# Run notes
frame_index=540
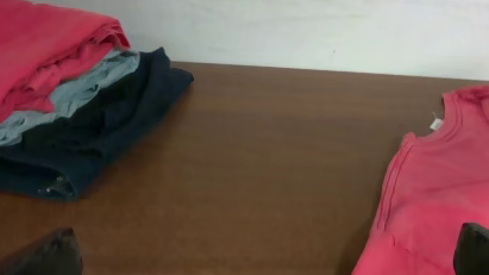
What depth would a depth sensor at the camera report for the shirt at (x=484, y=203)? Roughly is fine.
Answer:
Approximately 357 mm.
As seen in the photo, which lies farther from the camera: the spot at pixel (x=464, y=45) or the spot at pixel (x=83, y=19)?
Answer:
The spot at pixel (x=464, y=45).
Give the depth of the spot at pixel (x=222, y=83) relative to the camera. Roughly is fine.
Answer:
Approximately 568 mm.
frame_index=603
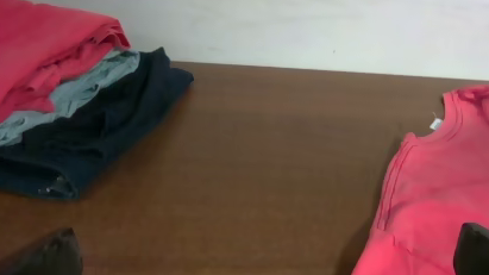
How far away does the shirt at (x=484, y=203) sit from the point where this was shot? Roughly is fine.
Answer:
Approximately 358 mm.
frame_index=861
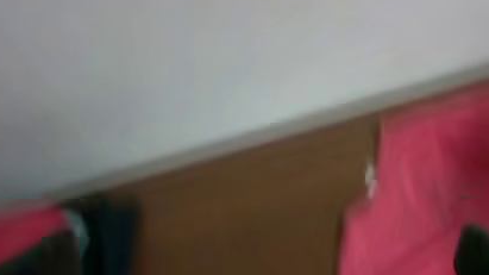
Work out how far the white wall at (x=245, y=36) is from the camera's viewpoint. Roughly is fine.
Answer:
Approximately 533 mm.
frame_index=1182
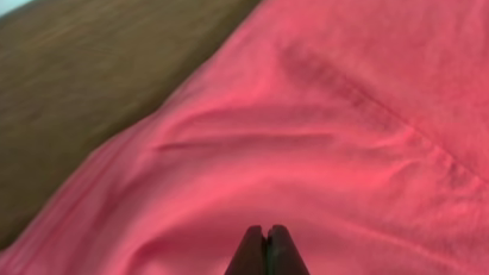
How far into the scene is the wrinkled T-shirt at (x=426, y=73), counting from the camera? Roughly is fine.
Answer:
Approximately 173 mm.
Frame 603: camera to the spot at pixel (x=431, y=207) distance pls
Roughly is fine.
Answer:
Approximately 351 mm.
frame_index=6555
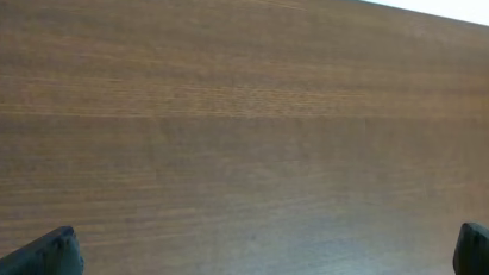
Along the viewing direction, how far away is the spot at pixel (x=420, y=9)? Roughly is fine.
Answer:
Approximately 500 mm.
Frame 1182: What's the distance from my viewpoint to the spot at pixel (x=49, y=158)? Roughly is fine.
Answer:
Approximately 192 mm.
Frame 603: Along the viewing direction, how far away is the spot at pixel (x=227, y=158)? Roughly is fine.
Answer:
Approximately 416 mm.
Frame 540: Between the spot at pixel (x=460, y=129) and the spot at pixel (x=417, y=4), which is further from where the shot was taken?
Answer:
The spot at pixel (x=417, y=4).
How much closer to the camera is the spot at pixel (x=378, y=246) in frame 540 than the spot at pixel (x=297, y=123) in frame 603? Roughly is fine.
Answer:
166 mm.
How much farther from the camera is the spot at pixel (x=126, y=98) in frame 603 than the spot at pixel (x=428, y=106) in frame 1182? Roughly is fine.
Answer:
268 mm.
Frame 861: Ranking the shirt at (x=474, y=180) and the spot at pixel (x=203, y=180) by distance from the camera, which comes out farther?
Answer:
The spot at pixel (x=203, y=180).
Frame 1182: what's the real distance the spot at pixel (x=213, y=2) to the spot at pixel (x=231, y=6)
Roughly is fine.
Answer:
Approximately 9 mm.
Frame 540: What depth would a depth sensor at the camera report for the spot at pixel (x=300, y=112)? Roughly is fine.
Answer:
Approximately 503 mm.
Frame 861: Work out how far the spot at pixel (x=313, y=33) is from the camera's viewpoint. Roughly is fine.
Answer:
Approximately 555 mm.
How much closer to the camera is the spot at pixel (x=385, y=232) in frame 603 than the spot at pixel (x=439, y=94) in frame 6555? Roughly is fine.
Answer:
187 mm.
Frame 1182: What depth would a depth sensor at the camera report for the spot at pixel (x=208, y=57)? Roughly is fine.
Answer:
Approximately 189 mm.
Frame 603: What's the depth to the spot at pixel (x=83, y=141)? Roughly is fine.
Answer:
Approximately 375 mm.
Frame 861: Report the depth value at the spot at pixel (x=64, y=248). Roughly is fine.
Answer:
Approximately 93 mm.
